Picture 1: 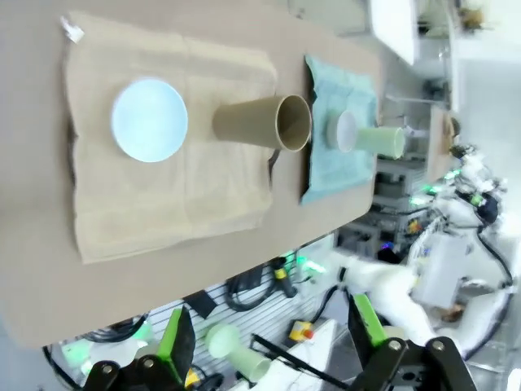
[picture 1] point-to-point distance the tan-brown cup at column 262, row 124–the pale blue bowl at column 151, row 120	0.159 metres.
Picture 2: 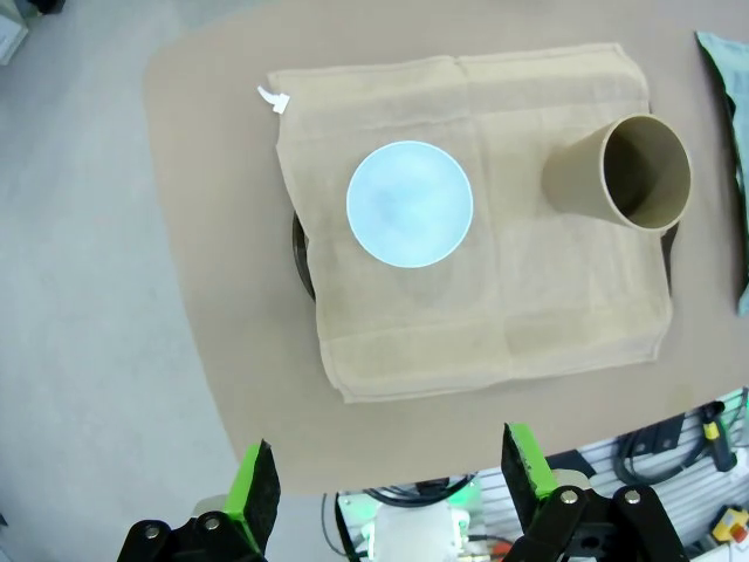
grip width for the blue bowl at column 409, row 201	0.115 metres.
